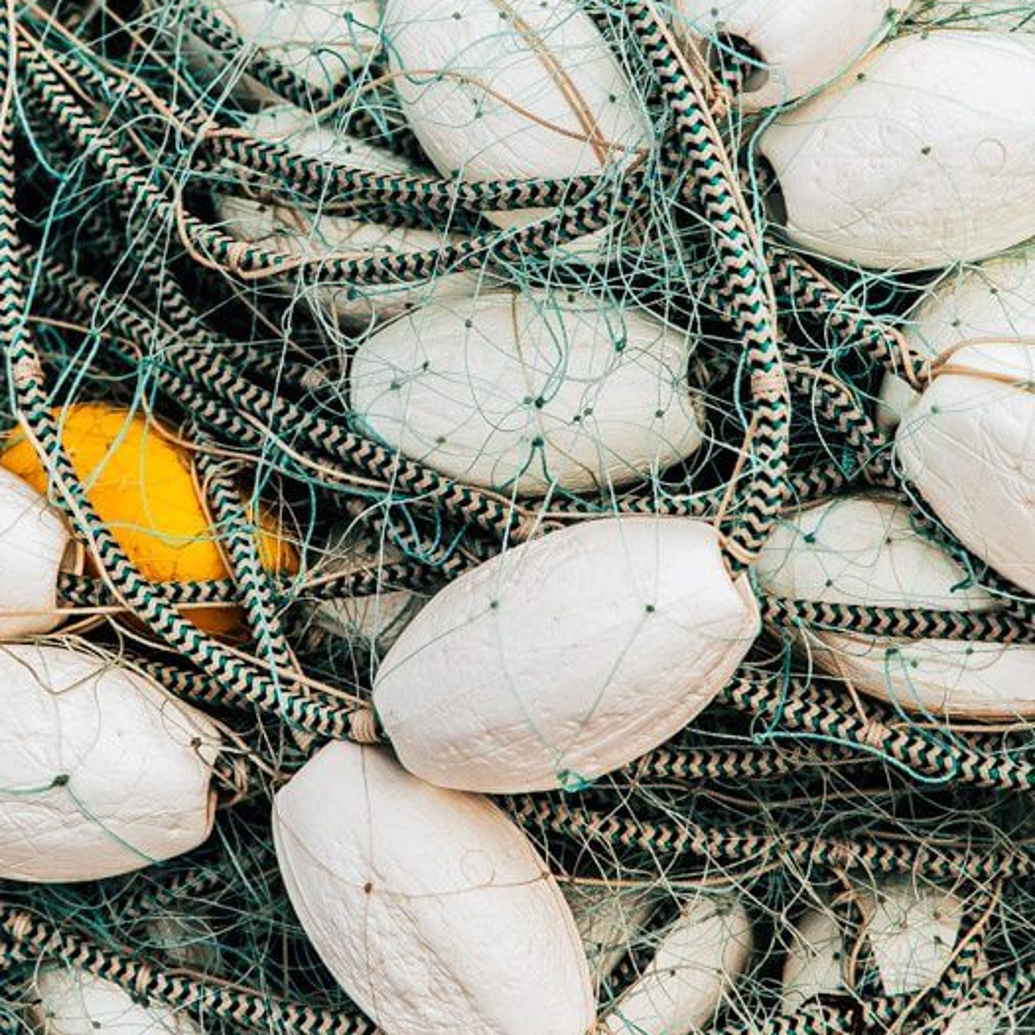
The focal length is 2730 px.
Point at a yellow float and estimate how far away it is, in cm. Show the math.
Position in the image: (146, 501)
Endpoints: (16, 430), (292, 572)
Span in pixels = √((292 − 16)² + (572 − 430)²) = 310 px
Physical span ≈ 12.3 cm
Distance from the camera = focal length × physical span ÷ span in pixels = 2730 × 12.3 ÷ 310 = 108.3 cm
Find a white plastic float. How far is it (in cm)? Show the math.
Position in the image: (564, 657)
Endpoints: (387, 732), (746, 578)
Span in pixels = √((746 − 387)² + (732 − 578)²) = 391 px
Physical span ≈ 13.9 cm
Distance from the camera = focal length × physical span ÷ span in pixels = 2730 × 13.9 ÷ 391 = 97.1 cm
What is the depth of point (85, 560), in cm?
107.1
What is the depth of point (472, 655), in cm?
98.1
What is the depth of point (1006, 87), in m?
1.018
